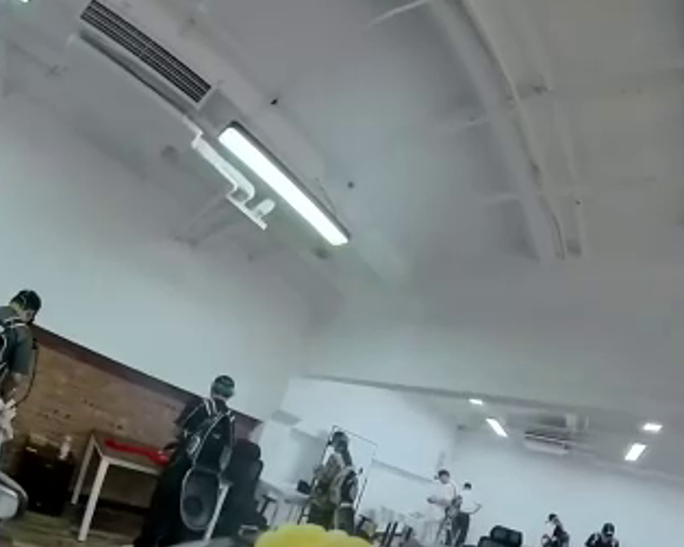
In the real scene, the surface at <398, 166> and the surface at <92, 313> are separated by 2.8 meters, point to point.
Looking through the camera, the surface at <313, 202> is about 2.3 meters away.
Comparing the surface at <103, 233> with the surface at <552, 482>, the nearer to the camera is the surface at <103, 233>.
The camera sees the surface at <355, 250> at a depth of 3.4 meters.
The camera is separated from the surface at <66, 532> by 1.4 meters.
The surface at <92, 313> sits 2.4 meters from the camera.
